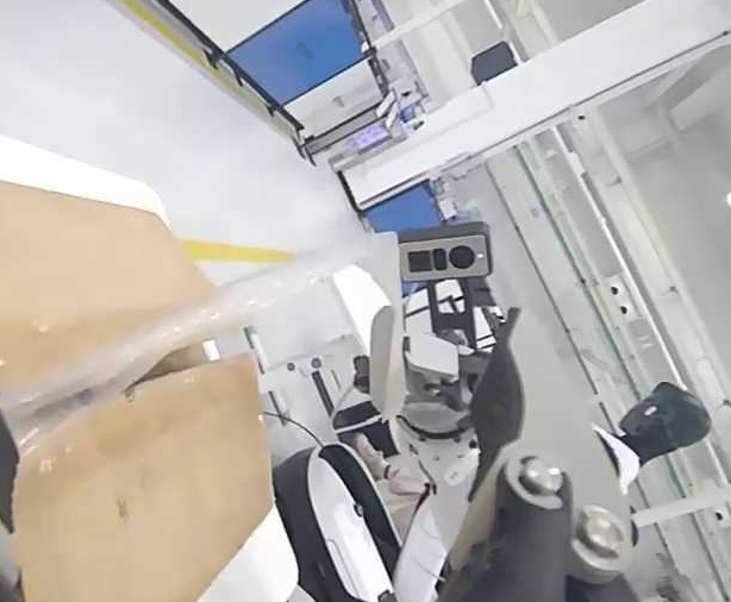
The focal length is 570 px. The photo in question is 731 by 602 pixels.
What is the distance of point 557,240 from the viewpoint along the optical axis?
23.799 ft

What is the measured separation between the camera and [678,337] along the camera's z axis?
6.611m

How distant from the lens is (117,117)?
2322 mm

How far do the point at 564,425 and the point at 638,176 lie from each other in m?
7.192

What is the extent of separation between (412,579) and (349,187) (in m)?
4.995

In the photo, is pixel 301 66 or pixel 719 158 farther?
pixel 719 158

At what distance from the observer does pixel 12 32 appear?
1.755 meters

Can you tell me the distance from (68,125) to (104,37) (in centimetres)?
84.3

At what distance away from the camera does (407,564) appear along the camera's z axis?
6.676 ft

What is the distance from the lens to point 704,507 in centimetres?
664.9

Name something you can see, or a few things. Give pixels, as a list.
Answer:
- tape (188,321)

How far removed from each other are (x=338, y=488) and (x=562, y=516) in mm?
2151

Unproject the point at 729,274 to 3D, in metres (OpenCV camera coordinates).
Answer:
(3.543, -0.270, 6.451)

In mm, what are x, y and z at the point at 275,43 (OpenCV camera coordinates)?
(-662, -1980, 4269)

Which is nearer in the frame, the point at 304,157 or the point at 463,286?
the point at 463,286

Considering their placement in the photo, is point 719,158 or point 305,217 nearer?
point 305,217

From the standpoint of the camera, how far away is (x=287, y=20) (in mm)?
4073

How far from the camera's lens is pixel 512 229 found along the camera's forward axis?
732.4cm
